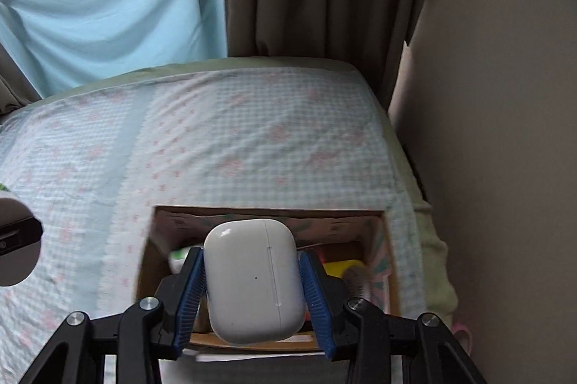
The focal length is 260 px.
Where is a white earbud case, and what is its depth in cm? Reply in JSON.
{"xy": [255, 281], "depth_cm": 10.2}
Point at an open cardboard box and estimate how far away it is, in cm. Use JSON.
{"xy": [384, 240], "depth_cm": 28.4}
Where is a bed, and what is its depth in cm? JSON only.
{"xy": [209, 140], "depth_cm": 52.2}
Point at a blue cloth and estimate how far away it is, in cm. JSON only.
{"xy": [106, 11], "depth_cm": 69.5}
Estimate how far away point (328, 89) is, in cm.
58.5
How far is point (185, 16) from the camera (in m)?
0.772
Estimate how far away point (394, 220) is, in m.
0.386
